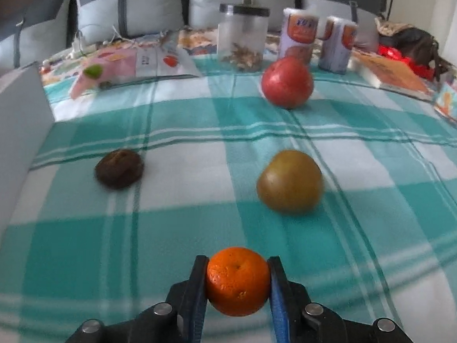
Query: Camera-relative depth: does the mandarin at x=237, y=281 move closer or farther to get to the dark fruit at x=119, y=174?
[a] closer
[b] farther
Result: b
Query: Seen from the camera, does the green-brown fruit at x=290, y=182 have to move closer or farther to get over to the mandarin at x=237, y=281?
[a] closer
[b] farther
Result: a
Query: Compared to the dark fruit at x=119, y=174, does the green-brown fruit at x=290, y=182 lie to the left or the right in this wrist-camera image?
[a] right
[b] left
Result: a
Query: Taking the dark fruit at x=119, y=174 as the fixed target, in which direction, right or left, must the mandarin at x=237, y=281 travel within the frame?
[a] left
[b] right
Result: a
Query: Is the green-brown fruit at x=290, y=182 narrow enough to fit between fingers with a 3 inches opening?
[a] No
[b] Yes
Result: b
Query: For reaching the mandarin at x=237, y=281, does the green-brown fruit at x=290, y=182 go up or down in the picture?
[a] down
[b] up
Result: a
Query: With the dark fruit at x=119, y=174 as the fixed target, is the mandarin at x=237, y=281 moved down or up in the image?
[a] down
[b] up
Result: b
